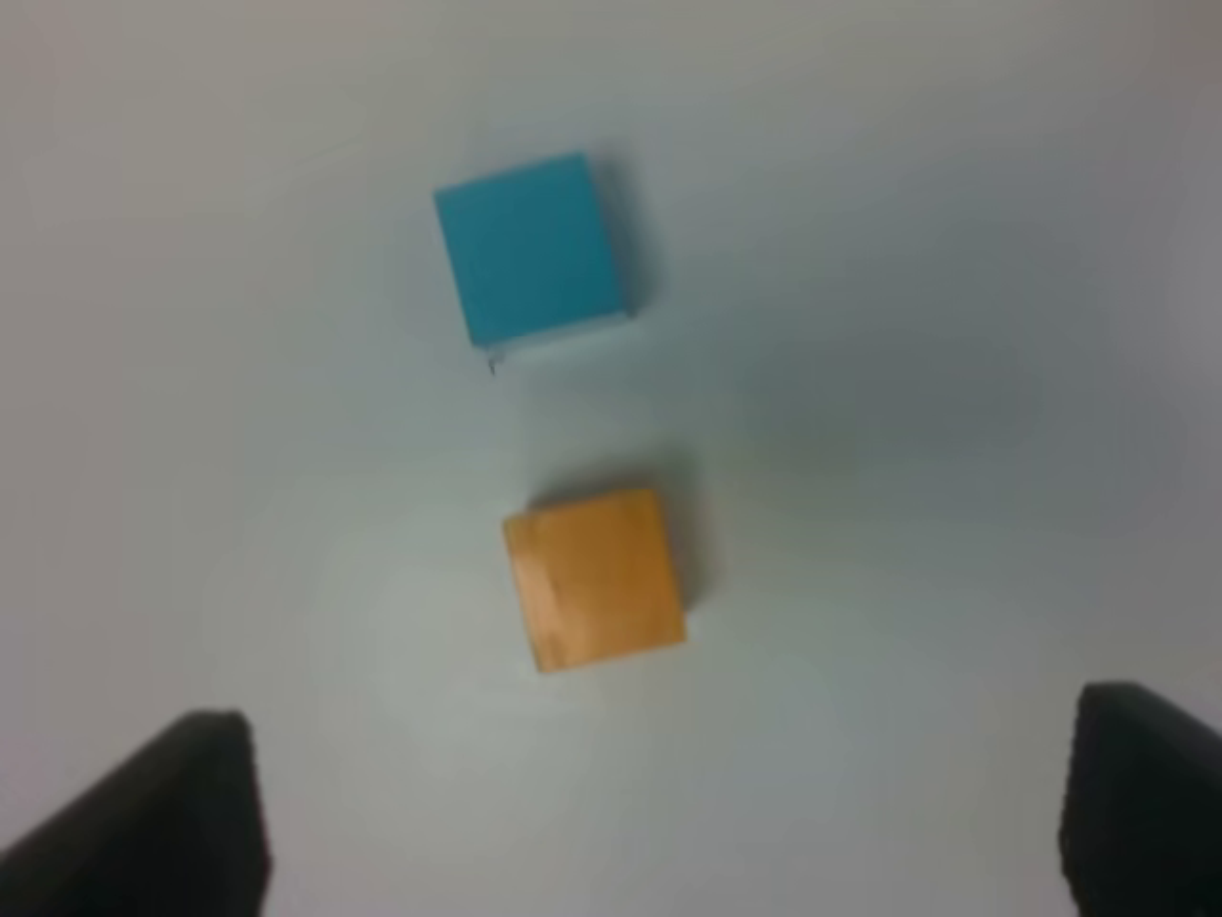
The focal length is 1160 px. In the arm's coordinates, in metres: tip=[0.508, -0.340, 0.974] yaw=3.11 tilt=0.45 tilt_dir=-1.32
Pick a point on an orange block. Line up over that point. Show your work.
Orange block: at (592, 558)
Spot straight below the gripper: (698, 584)
Offset right in the picture ~ -0.026 m
Offset up in the picture ~ 0.009 m
Picture right, in the arm's axes = (cos(yaw), sin(yaw)) = (cos(3.11), sin(3.11)) = (-1.000, 0.032)
Picture up, in the arm's axes = (-sin(yaw), cos(yaw)) = (-0.032, -1.000)
Move = offset right * picture right + offset up * picture up = -0.026 * (-1.000, 0.032) + 0.009 * (-0.032, -1.000) = (0.026, -0.010) m
New position = tip + move = (0.508, -0.340) + (0.026, -0.010) = (0.534, -0.350) m
Length of the move = sqrt(0.026**2 + (-0.010)**2) = 0.028 m
Already lined up (within 0.02 m)? 0.028 >= 0.02, so no
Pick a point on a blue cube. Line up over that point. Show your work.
Blue cube: at (531, 262)
Spot straight below the gripper: (698, 584)
Offset right in the picture ~ -0.042 m
Offset up in the picture ~ 0.087 m
Picture right, in the arm's axes = (cos(yaw), sin(yaw)) = (cos(3.11), sin(3.11)) = (-1.000, 0.032)
Picture up, in the arm's axes = (-sin(yaw), cos(yaw)) = (-0.032, -1.000)
Move = offset right * picture right + offset up * picture up = -0.042 * (-1.000, 0.032) + 0.087 * (-0.032, -1.000) = (0.039, -0.088) m
New position = tip + move = (0.508, -0.340) + (0.039, -0.088) = (0.547, -0.428) m
Length of the move = sqrt(0.039**2 + (-0.088)**2) = 0.096 m
Already lined up (within 0.02 m)? 0.096 >= 0.02, so no
